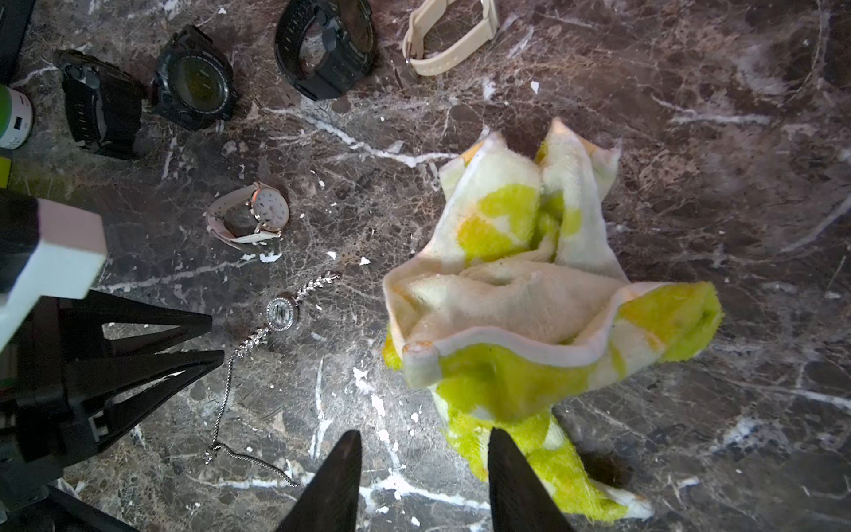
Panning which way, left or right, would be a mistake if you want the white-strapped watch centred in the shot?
right
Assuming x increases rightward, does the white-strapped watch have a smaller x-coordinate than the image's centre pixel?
yes
